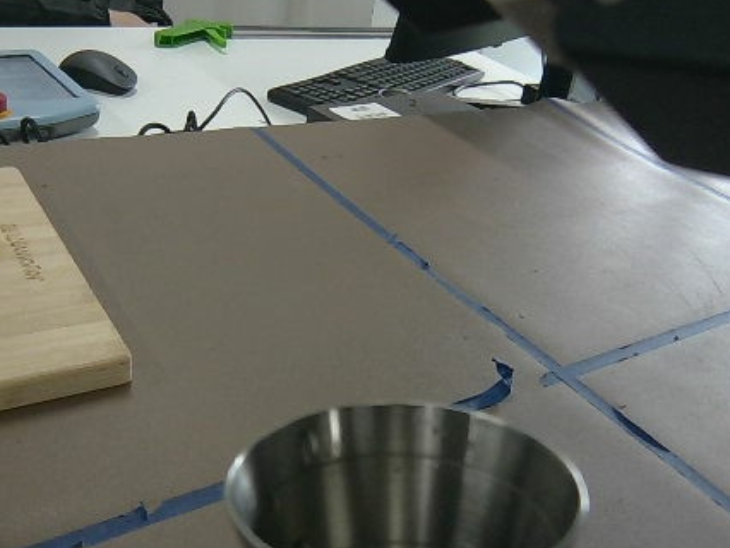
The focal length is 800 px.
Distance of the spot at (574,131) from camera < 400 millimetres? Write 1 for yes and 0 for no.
0
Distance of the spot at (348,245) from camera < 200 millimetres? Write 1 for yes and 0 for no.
0
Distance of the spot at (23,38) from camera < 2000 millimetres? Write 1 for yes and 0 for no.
1
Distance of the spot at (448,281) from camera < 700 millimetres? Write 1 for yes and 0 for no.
1
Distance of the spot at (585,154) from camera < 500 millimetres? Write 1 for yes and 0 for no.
0
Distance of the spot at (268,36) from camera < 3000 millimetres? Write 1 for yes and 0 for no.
1
